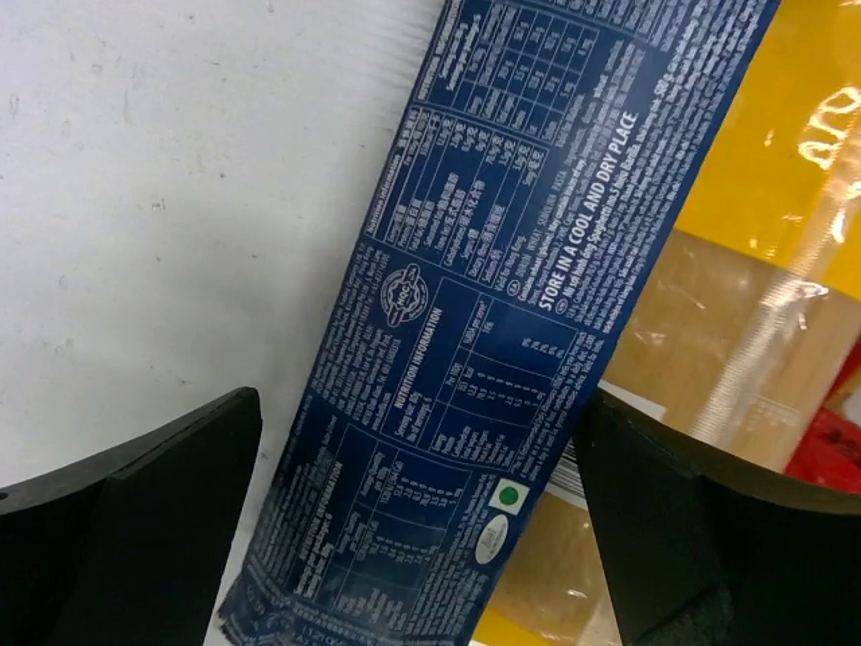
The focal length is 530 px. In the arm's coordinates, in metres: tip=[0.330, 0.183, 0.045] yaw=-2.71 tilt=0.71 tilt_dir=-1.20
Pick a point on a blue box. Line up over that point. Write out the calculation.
Blue box: pixel (471, 350)
Spot straight below the gripper: (414, 395)
Offset right in the picture: about 0.012 m
Offset up in the picture: about 0.019 m
Picture right, in the arm's axes = (cos(yaw), sin(yaw)) = (cos(-2.71), sin(-2.71)) = (-0.908, -0.418)
Picture up, in the arm's axes = (-sin(yaw), cos(yaw)) = (0.418, -0.908)
Move = offset right * picture right + offset up * picture up = 0.012 * (-0.908, -0.418) + 0.019 * (0.418, -0.908) = (-0.003, -0.022) m
New position = tip + move = (0.330, 0.183) + (-0.003, -0.022) = (0.327, 0.161) m
Distance to move = sqrt((-0.003)^2 + (-0.022)^2) = 0.022 m
Lined up already (within 0.02 m)? 0.022 >= 0.02, so no
